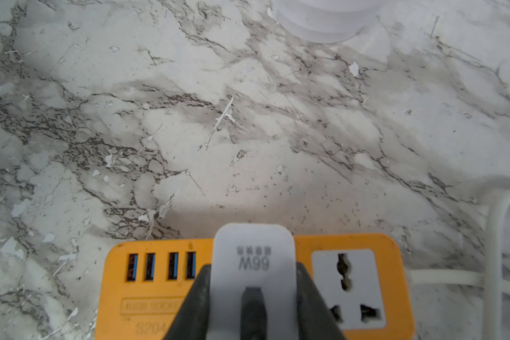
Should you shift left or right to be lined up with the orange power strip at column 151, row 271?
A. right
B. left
B. left
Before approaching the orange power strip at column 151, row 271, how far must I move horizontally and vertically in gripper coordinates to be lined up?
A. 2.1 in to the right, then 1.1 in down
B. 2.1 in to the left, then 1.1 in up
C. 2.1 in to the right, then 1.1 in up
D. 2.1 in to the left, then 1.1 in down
D. 2.1 in to the left, then 1.1 in down
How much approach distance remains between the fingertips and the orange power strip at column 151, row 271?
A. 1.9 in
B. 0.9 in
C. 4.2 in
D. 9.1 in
B. 0.9 in
